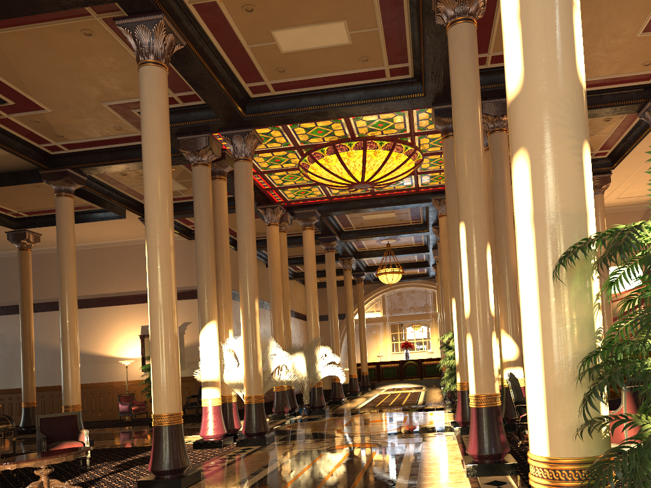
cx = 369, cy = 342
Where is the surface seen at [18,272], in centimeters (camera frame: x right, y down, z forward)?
(-1022, -204, 1608)

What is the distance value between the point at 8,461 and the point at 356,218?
45.2 feet

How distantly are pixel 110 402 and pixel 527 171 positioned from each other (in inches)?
779

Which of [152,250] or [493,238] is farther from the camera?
[493,238]

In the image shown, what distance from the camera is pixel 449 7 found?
6.57 metres

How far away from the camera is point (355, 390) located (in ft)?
76.0

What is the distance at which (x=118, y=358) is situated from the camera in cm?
1945

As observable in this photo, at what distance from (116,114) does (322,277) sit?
18409mm

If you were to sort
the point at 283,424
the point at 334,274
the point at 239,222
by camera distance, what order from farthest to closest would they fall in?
the point at 334,274, the point at 283,424, the point at 239,222

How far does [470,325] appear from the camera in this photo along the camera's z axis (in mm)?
6479

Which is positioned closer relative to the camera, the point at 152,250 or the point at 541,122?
the point at 541,122

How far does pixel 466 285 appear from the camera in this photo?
21.4ft

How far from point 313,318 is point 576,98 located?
13696 millimetres

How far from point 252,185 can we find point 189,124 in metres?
1.52

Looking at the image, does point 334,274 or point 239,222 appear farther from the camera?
point 334,274

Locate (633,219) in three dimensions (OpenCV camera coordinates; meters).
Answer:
(9.35, -4.37, 19.66)

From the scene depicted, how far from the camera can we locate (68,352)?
456 inches

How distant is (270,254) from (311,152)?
12.5 ft

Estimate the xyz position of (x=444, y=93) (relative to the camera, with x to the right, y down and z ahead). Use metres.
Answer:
(1.23, -4.26, 9.47)

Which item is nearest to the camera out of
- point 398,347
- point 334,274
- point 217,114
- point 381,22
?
point 381,22

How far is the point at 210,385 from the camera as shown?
1033 cm

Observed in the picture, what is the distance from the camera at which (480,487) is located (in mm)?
5787

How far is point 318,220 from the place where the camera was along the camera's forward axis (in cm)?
1624
